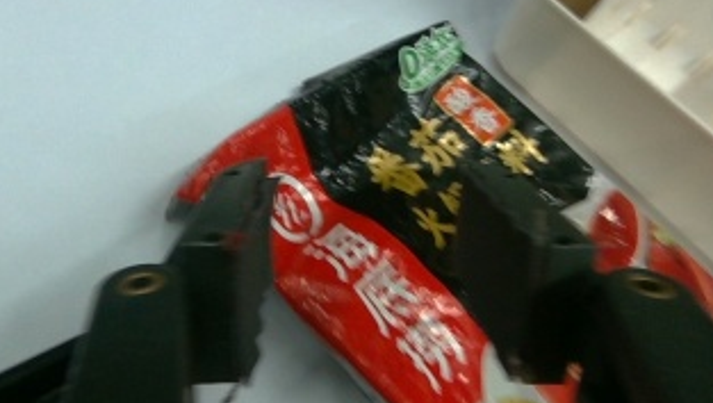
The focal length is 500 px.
If you stretched a string from pixel <242, 283> straight to the packet @ <406, 253>, how long would it be? Tell me briefly. About 9.5 centimeters.
Who's farther from the camera here, pixel <242, 283> or the packet @ <406, 253>? Tell me briefly. Looks like the packet @ <406, 253>.
What's the distance to pixel <668, 58> from the camera position? Tell me briefly. About 30.9 centimeters from the camera.
Give me the direct distance from pixel <94, 249> to pixel <263, 146>. Tell me briefly. Approximately 6.5 centimeters.
Give the 3D distance separating pixel <338, 392> and pixel <397, 53>. Answer in a sentence. They're about 13.2 centimeters apart.
how far is it pixel <206, 256> to pixel <668, 58>
Tell me briefly. Close to 33.1 centimeters.
